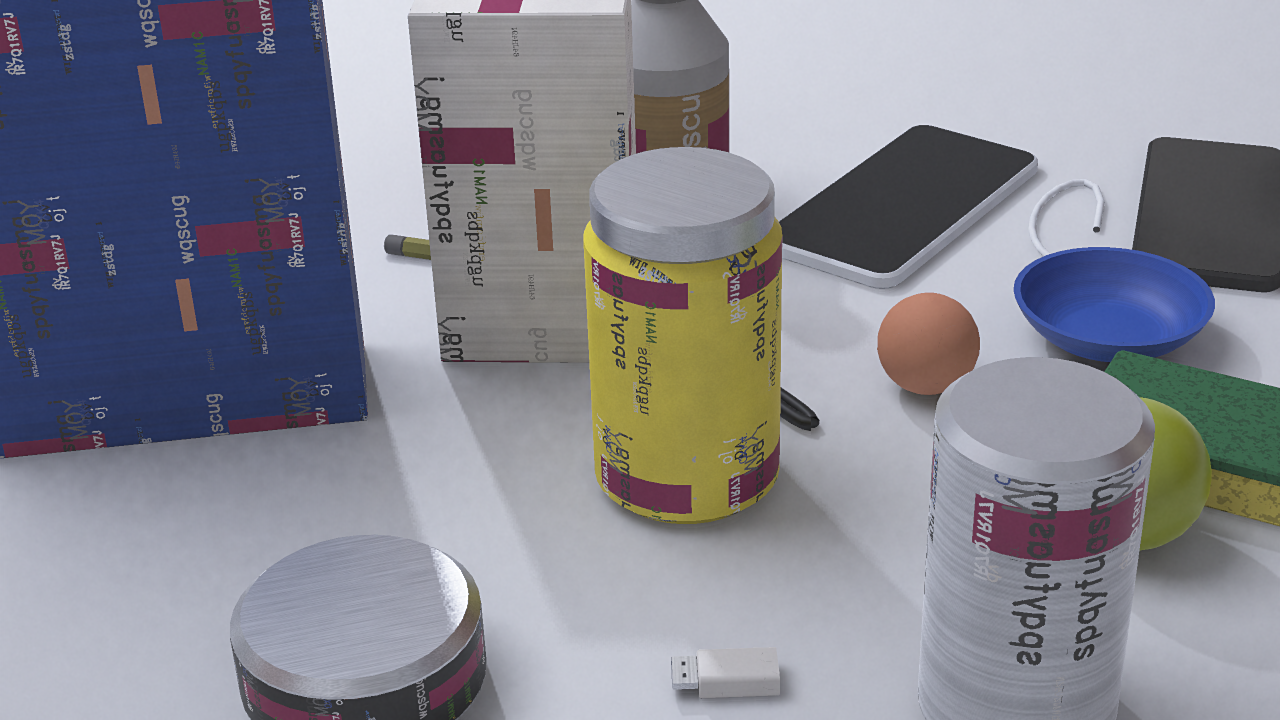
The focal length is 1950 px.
Query: Can you estimate how far the point at column 1037, row 55 is from the plug at column 728, row 672 in centimetres? Roughly is fine. Answer in JSON.
Result: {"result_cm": 57}
Query: So how far away from us is the point at column 1037, row 55 in this picture in centimetres? Roughly is fine. Answer in JSON.
Result: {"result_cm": 112}
Query: Find the distance between the jar at column 684, row 333 and the camera. Use centimetres. Roughly is fine. Answer in JSON.
Result: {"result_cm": 70}
Query: Along the viewing direction, how far away is the phone at column 903, row 205 in centimetres? Roughly is fine. Answer in JSON.
Result: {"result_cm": 95}
Query: Relative to the plug at column 728, row 672, how far back does the point at column 878, row 351 sit in centimetres? Roughly is fine. Answer in JSON.
Result: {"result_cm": 15}
Query: How much farther from the camera is the point at column 962, row 110 than the point at column 113, row 164 in centimetres? Roughly is fine. Answer in JSON.
Result: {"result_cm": 32}
Query: Report the depth value at the point at column 735, row 139. Use centimetres. Roughly is fine. Answer in JSON.
Result: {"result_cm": 104}
Query: Distance of the point at column 1271, row 154 from the lens in centimetres? Roughly is fine. Answer in JSON.
Result: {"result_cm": 99}
